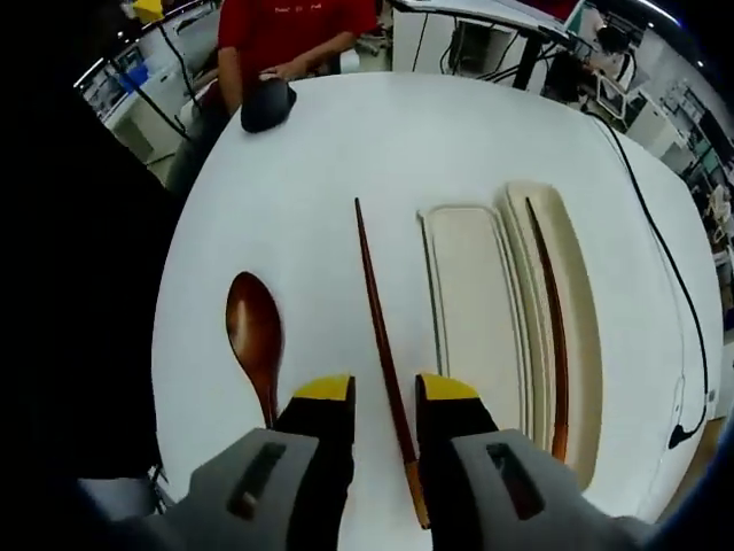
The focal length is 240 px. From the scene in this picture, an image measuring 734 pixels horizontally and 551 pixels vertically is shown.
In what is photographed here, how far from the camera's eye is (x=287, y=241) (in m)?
0.160

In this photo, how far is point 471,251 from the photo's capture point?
151mm

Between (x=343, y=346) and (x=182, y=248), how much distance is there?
169 millimetres

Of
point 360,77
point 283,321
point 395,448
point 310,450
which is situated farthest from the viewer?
point 360,77

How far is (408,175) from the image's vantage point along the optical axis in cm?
17.7

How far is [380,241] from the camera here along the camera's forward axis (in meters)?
0.158

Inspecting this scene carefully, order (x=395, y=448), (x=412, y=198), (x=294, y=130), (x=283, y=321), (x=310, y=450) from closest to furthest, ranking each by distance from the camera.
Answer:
1. (x=310, y=450)
2. (x=395, y=448)
3. (x=283, y=321)
4. (x=412, y=198)
5. (x=294, y=130)

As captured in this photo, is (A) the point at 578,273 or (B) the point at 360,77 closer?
(A) the point at 578,273

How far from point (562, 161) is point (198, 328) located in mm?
372

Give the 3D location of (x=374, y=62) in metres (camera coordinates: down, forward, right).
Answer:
(-1.893, 1.621, -0.035)

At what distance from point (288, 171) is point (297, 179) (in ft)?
0.050

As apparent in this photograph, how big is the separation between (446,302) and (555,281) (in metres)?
0.082

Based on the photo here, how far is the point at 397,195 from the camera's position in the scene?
17.0 centimetres

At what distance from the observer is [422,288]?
14.5cm

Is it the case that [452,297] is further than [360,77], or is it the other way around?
[360,77]

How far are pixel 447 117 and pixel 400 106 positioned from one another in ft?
0.168

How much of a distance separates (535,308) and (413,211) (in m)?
0.104

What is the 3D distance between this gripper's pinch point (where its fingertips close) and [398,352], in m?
0.009

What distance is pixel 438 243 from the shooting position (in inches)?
6.06

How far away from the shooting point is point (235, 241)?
0.534 ft

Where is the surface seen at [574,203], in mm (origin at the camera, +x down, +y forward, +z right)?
(-62, 167, 184)

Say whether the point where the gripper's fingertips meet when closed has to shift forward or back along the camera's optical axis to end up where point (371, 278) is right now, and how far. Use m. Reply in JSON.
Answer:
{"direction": "forward", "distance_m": 0.020}

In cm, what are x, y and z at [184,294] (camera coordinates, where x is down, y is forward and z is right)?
(2.0, 14.9, -15.7)

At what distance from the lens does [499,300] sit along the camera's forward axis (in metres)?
0.139

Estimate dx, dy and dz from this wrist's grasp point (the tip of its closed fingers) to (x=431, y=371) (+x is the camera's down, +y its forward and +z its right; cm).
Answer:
(0.3, 0.0, 1.9)

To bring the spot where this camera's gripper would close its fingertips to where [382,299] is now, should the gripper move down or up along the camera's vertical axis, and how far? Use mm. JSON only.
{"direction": "up", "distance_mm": 38}

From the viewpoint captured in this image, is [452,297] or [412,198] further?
[412,198]
